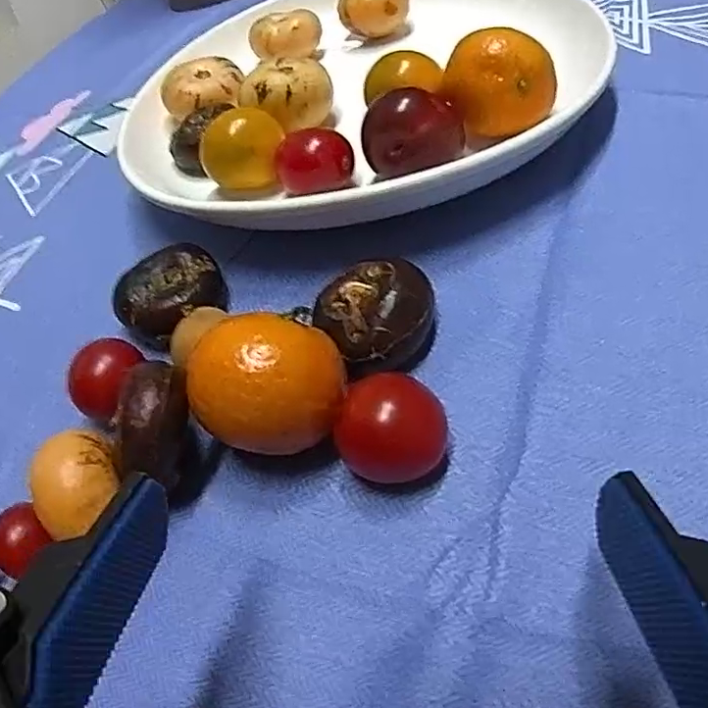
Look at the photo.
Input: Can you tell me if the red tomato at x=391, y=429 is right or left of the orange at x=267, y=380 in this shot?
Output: right
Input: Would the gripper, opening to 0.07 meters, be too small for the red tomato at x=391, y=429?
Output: no
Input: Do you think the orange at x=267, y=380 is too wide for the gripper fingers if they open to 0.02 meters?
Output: yes
